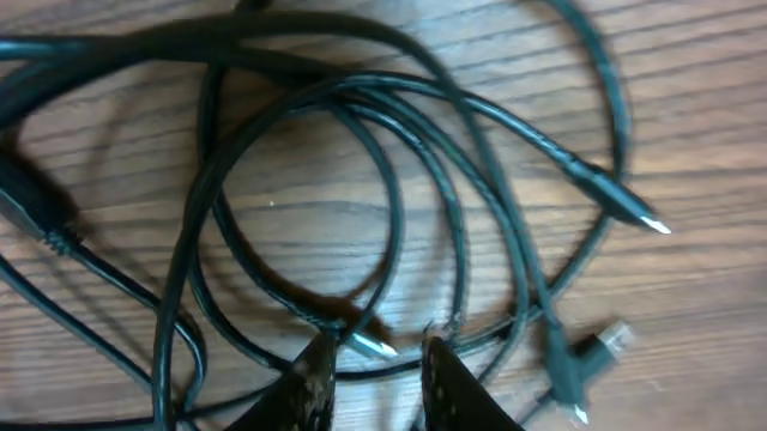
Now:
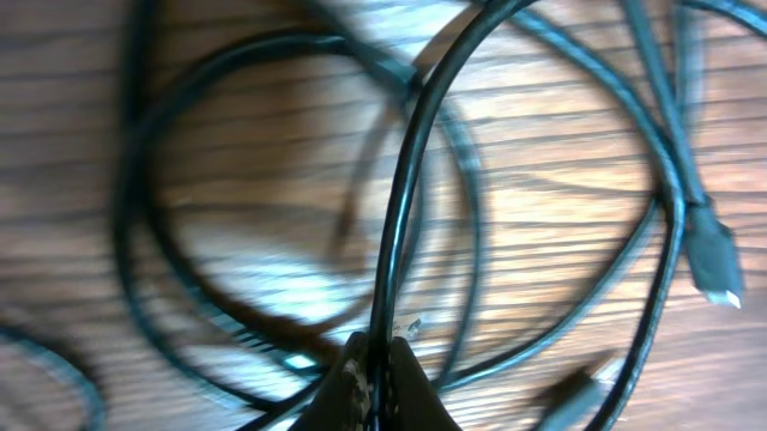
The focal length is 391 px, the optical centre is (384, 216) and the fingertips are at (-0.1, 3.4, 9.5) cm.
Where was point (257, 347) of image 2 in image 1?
[306, 319]
